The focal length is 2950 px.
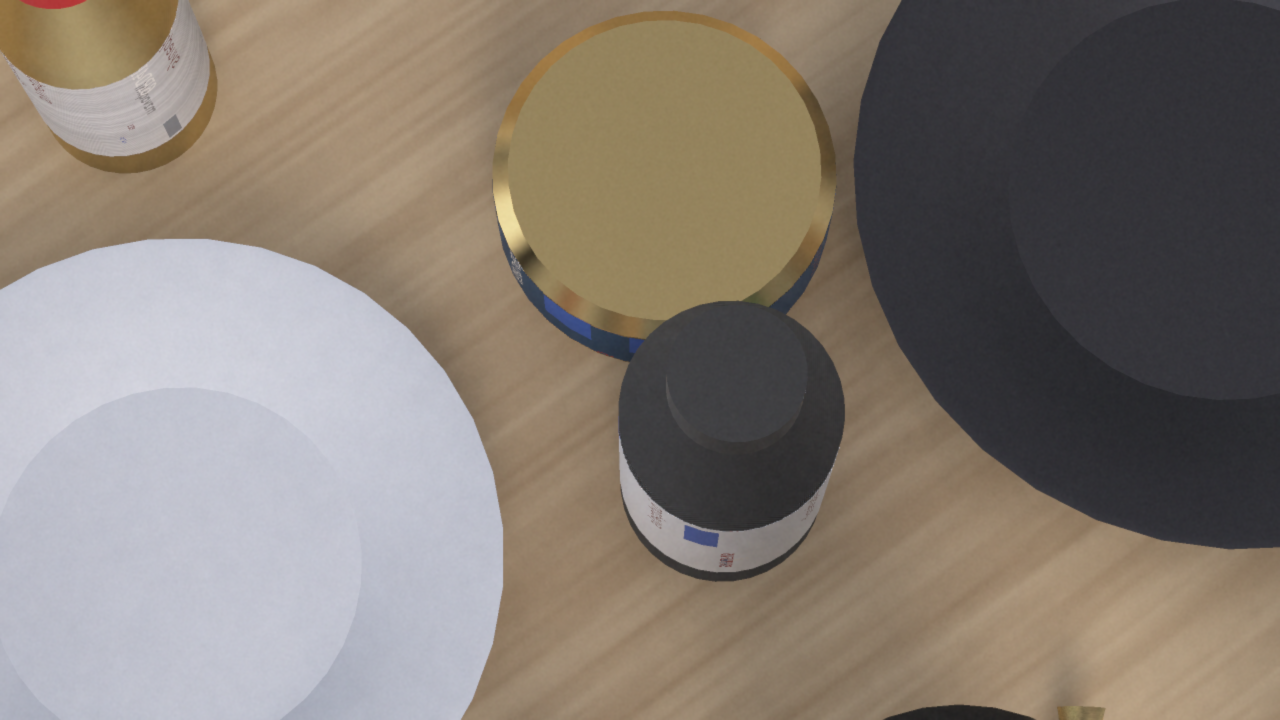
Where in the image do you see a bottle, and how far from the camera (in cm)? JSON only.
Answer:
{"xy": [727, 439], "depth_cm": 62.3}

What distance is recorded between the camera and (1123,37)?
0.765 meters

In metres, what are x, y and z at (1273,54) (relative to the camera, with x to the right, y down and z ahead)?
(0.164, -0.079, 0.764)

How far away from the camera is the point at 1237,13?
76.6cm

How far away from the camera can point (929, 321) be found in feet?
2.410

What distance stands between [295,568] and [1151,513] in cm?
21.1

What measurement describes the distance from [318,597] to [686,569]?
91 mm

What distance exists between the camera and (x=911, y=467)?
742mm

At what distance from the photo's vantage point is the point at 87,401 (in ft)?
2.430

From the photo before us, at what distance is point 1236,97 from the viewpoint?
761 millimetres

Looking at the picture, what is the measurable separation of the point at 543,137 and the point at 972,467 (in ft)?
0.446

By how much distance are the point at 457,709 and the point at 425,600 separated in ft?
0.094

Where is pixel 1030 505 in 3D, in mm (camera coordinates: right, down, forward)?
(98, 36, 740)

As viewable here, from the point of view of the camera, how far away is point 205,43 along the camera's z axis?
0.749 metres

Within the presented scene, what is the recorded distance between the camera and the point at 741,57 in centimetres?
73.1
